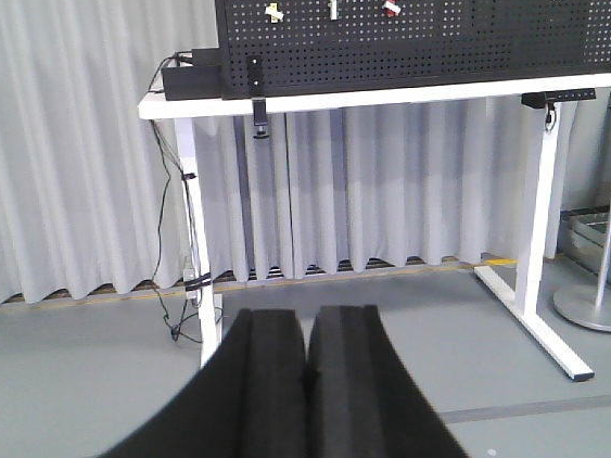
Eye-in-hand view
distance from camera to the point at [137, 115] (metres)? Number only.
1.78
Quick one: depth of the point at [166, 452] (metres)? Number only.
0.07
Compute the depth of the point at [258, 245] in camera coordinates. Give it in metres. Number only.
2.00
